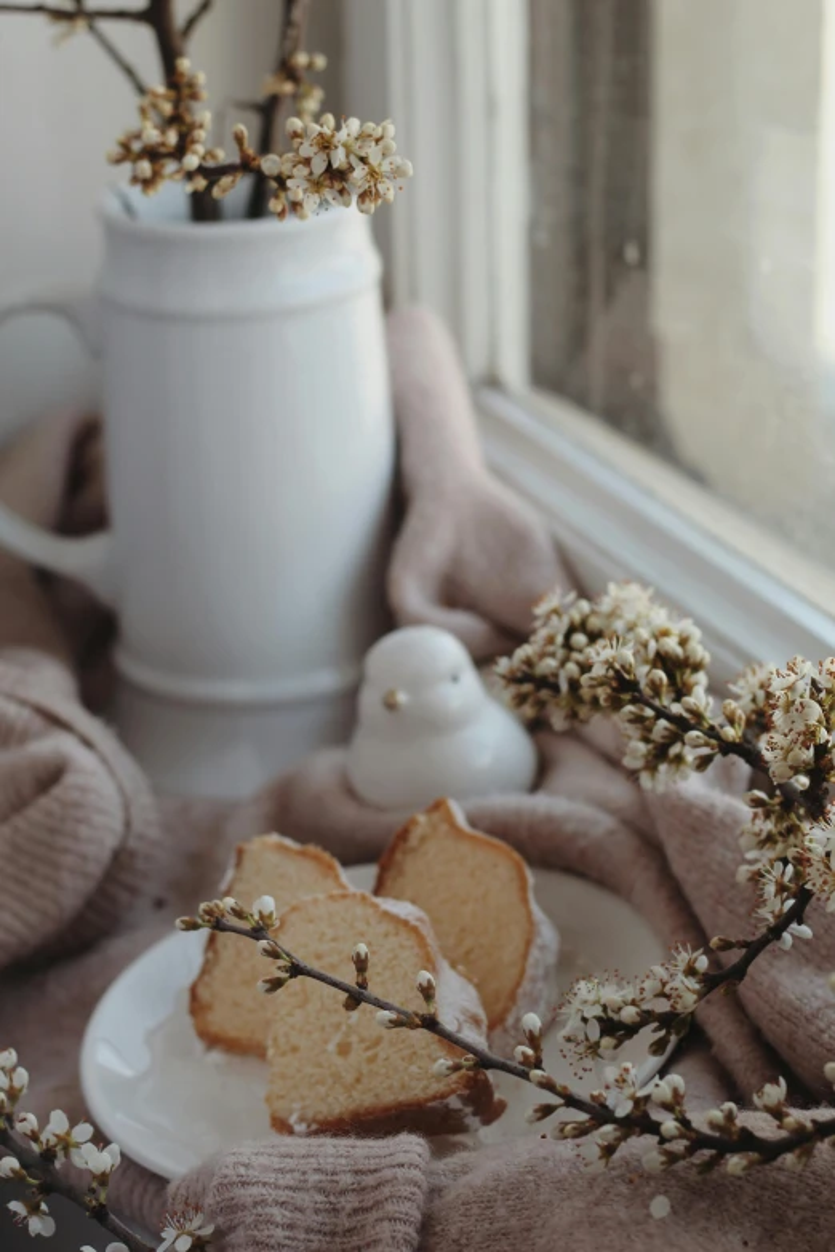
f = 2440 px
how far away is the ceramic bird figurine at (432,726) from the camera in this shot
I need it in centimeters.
96.4 centimeters
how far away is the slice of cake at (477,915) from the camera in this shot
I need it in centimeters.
87.5 centimeters
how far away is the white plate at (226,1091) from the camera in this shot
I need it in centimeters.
85.2 centimeters
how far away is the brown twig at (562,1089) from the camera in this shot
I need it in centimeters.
66.2 centimeters
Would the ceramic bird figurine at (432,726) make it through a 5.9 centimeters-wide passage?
no
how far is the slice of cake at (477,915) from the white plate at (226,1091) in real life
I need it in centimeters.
10.8 centimeters
